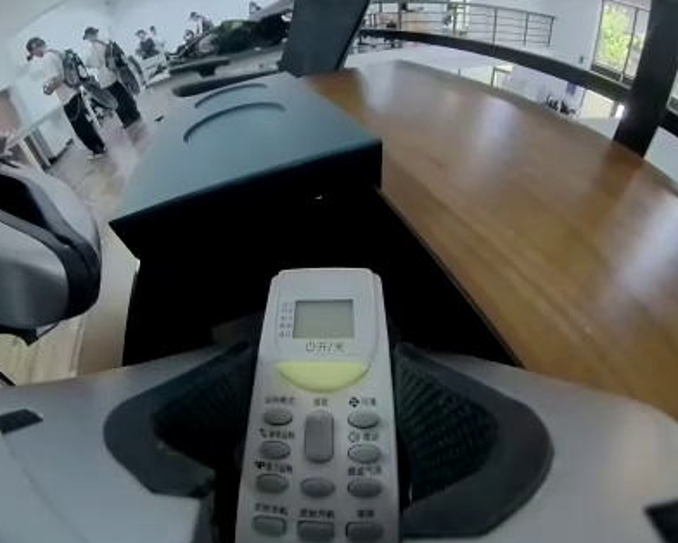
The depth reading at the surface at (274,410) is 8 cm.
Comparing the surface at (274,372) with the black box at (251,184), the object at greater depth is the black box at (251,184).
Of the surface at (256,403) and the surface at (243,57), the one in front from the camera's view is the surface at (256,403).
